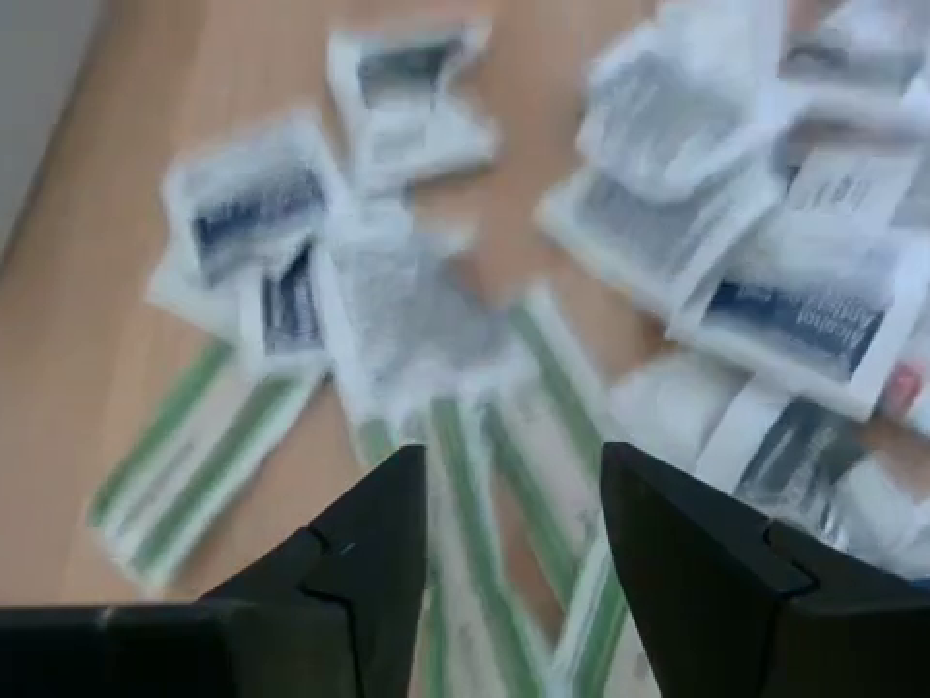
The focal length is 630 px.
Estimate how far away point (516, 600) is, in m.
0.141
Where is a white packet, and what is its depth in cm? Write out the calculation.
Position in the image: (254, 190)
Endpoints: (175, 236), (338, 169)
Apparent size = sqrt((338 - 175)**2 + (236 - 169)**2) = 176 px
Actual size ~ 4.9 cm
Depth = focal length * actual size / apparent size = 630 * 4.9 / 176 = 17.5 cm
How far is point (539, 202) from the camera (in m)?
0.172
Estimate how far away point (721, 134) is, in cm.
16.2
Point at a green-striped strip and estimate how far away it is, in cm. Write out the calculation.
Position in the image: (177, 406)
Endpoints: (91, 524), (223, 341)
Apparent size = sqrt((223 - 91)**2 + (524 - 341)**2) = 226 px
Actual size ~ 5.5 cm
Depth = focal length * actual size / apparent size = 630 * 5.5 / 226 = 15.3 cm
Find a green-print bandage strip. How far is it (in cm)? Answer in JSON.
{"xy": [448, 419], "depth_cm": 15.2}
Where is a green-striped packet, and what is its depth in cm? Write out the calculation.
Position in the image: (227, 413)
Endpoints: (116, 562), (253, 379)
Apparent size = sqrt((253 - 116)**2 + (562 - 379)**2) = 229 px
Actual size ~ 5.4 cm
Depth = focal length * actual size / apparent size = 630 * 5.4 / 229 = 14.9 cm
